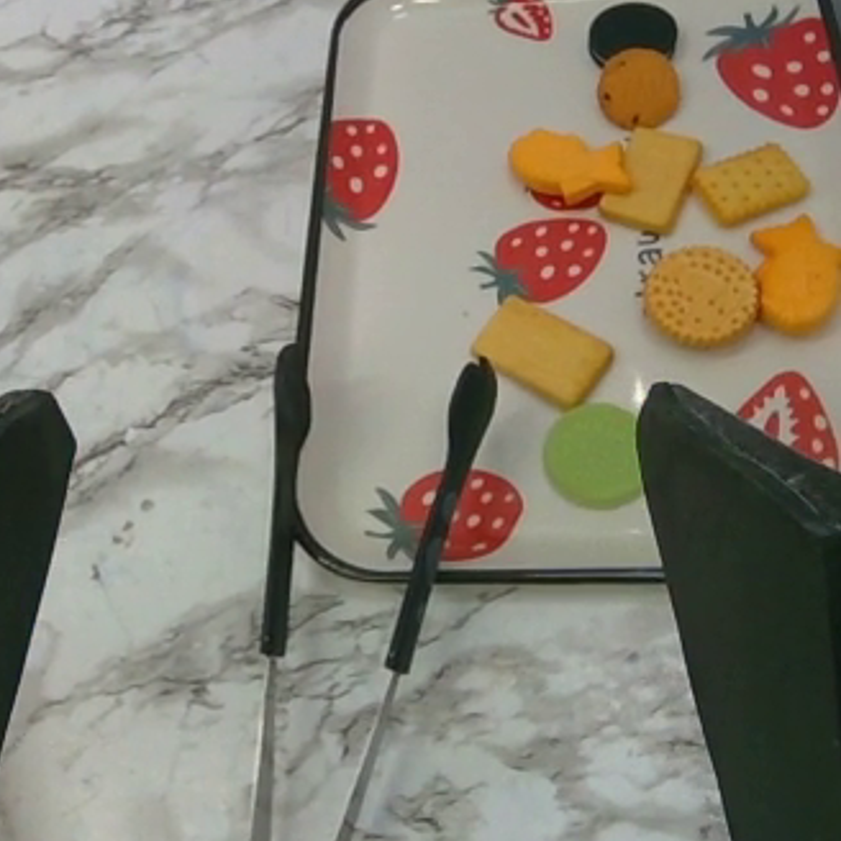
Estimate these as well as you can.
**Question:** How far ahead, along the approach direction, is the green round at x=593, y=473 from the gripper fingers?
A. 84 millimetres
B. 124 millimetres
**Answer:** B

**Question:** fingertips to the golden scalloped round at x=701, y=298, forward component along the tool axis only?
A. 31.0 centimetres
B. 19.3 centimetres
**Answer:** B

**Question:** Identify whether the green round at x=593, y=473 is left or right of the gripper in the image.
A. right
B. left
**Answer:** A

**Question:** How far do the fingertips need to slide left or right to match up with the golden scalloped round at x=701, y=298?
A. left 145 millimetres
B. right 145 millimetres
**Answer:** B

